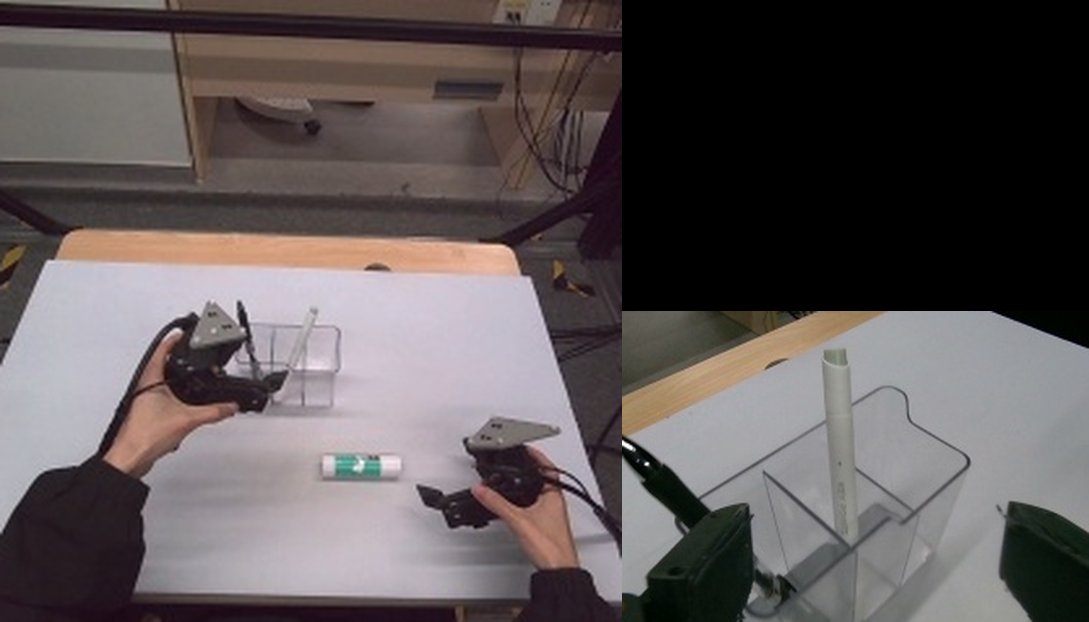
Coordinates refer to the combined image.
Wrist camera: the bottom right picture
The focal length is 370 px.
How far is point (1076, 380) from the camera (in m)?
0.38
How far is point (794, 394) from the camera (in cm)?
36.3
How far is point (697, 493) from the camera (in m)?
0.28
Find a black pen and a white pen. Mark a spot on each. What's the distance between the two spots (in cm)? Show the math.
Black pen: pixel (662, 490), depth ≈ 13.0 cm
White pen: pixel (842, 454), depth ≈ 17.6 cm
Difference in the image plane ≈ 6.6 cm
Depth difference = 17.6 - 13.0 = 4.6 cm
Distance = √(difference in the image plane² + depth difference²) = √(6.6² + 4.6²) = 8.0 cm
